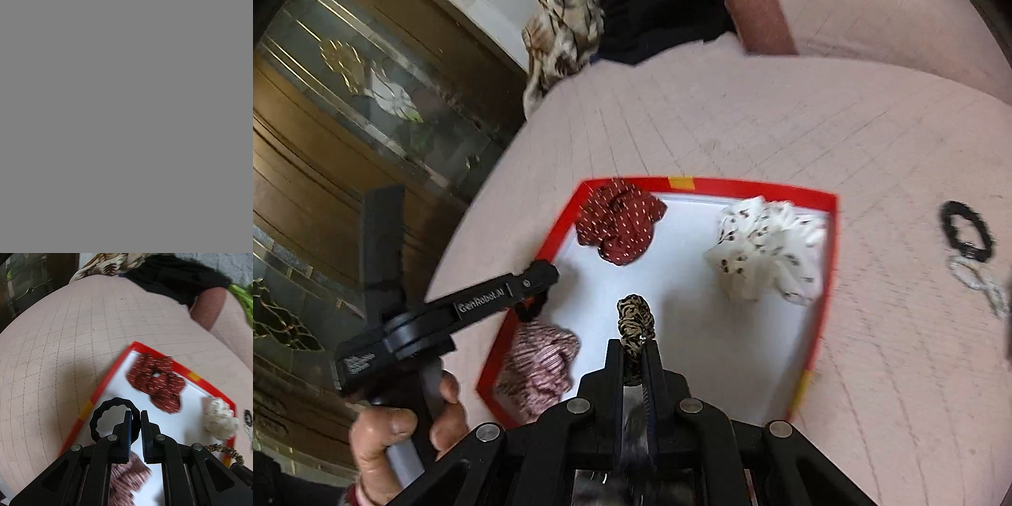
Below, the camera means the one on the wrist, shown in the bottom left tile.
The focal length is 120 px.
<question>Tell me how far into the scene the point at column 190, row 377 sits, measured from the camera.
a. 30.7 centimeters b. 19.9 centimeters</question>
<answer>b</answer>
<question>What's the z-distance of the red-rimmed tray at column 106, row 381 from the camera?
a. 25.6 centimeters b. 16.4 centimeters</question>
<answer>b</answer>
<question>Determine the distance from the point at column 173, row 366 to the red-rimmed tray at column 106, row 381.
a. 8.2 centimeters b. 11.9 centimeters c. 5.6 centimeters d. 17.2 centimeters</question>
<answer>b</answer>
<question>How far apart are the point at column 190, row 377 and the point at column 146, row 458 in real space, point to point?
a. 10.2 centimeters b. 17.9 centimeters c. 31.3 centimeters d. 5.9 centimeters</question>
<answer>b</answer>
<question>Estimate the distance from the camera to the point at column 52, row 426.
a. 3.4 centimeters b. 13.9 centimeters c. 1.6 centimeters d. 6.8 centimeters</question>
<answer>b</answer>
